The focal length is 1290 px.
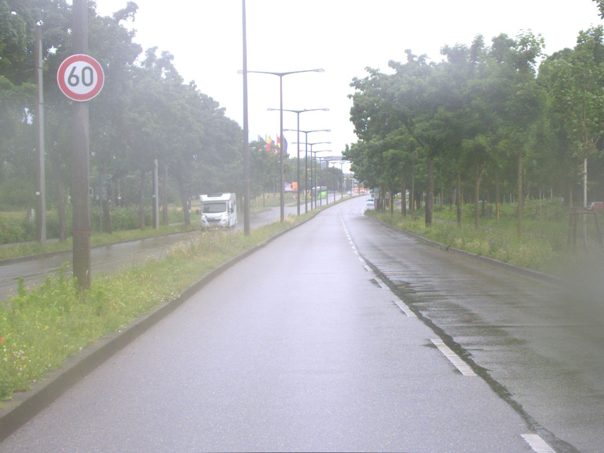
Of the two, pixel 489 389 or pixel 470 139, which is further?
pixel 470 139

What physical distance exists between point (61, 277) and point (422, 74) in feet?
169

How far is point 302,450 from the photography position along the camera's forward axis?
25.9 ft

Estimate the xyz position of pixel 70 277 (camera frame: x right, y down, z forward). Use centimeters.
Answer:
(-290, 63, 1620)

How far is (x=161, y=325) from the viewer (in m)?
15.6

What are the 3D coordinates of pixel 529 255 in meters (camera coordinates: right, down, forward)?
(5.74, 0.72, 32.69)

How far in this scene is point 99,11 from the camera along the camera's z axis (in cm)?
5470

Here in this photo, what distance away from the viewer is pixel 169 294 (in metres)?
18.1

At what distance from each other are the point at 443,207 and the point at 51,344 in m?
59.2

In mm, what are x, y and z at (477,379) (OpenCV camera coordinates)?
(1525, 1324, 11258)

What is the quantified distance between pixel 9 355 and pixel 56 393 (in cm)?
166

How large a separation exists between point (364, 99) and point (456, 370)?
5693 cm

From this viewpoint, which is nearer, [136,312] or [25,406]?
[25,406]

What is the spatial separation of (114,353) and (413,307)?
767cm

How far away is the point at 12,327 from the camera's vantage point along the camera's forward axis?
41.9ft

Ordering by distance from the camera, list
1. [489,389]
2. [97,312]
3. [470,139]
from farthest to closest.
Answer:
[470,139] > [97,312] > [489,389]

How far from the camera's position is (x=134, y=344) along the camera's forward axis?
1331cm

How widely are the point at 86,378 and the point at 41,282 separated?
15.3 feet

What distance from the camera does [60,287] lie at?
16.2 m

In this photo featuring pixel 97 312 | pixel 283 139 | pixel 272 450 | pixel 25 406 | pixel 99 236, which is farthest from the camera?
pixel 99 236

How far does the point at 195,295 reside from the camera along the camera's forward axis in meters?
19.7

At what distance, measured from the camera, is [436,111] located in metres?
58.1

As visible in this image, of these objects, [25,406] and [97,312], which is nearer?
[25,406]
